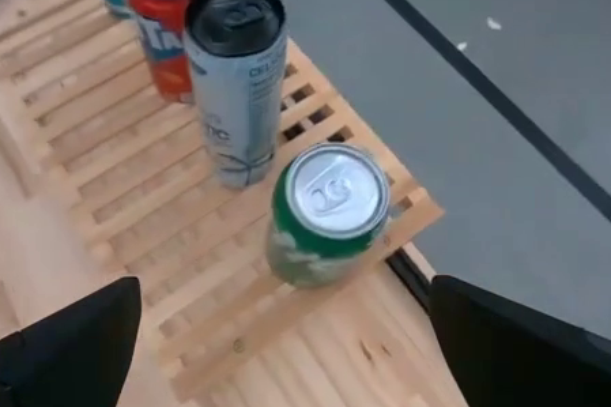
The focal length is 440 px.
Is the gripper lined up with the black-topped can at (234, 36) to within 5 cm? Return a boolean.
false
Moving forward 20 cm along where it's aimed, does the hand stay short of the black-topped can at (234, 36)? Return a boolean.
false
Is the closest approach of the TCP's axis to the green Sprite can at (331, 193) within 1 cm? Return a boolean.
false
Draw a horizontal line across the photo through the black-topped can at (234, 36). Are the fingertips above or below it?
The fingertips appear below the black-topped can at (234, 36) in the photo.
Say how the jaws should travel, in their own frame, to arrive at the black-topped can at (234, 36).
Go 1.8 cm left, 6.3 cm up and 14.8 cm forward.
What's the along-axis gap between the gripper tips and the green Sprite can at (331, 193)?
9.7 cm ahead.
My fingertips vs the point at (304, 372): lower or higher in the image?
In the image, the fingertips appear higher than the point at (304, 372).
